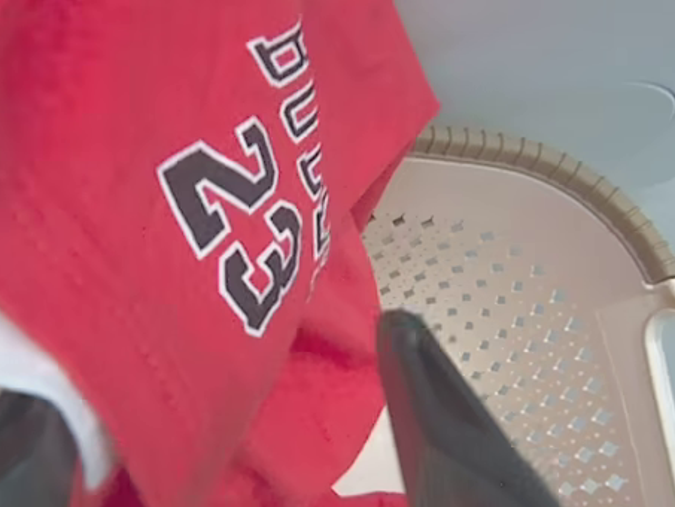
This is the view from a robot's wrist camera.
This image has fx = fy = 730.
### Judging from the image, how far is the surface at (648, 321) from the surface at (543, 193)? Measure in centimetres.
5.2 cm

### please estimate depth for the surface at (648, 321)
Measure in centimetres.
23.4 cm

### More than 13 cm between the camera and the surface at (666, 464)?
Yes

